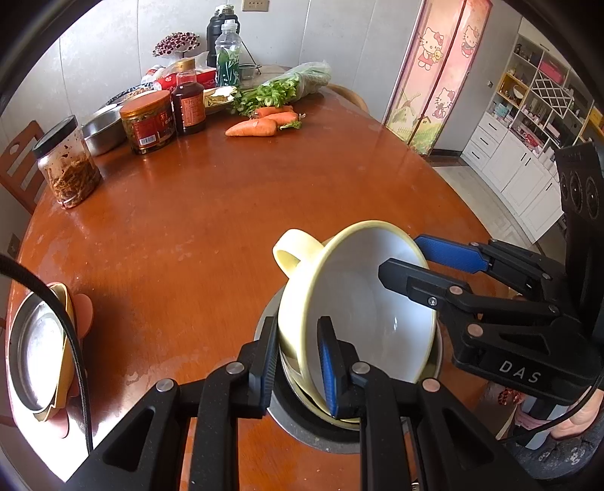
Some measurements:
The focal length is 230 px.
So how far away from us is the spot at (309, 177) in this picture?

0.313 m

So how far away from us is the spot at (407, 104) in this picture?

1.339 m

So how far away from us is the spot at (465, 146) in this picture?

2.102 m

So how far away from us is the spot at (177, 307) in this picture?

0.193 m

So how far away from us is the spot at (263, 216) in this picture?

0.263 m

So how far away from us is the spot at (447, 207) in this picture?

0.332 m

